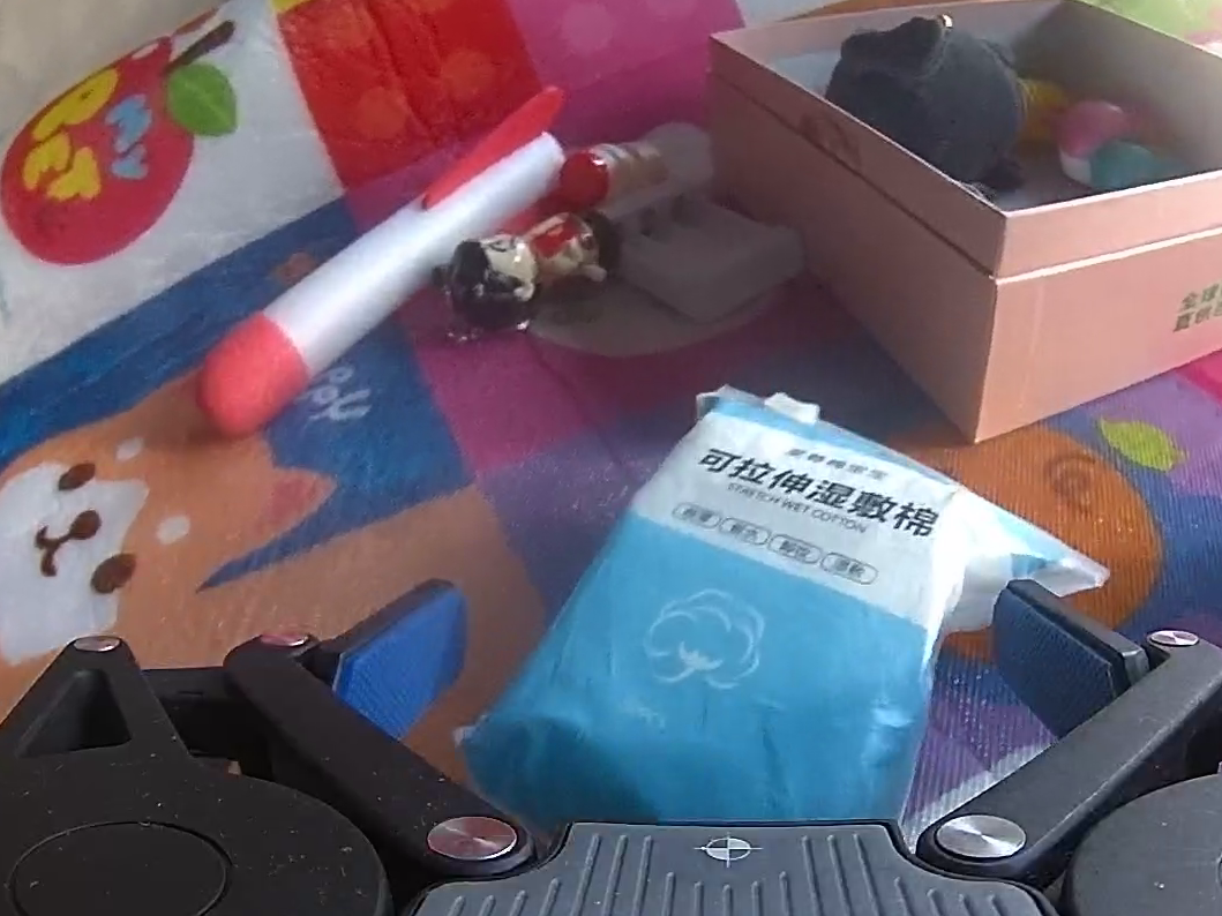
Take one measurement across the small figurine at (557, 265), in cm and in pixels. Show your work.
Physical span ≈ 6.4 cm
Edges: (447, 298), (619, 247)
Apparent span = √((619 − 447)² + (298 − 247)²) = 179 px
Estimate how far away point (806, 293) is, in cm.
29.4
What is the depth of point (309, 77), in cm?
32.8
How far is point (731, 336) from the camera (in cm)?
27.7
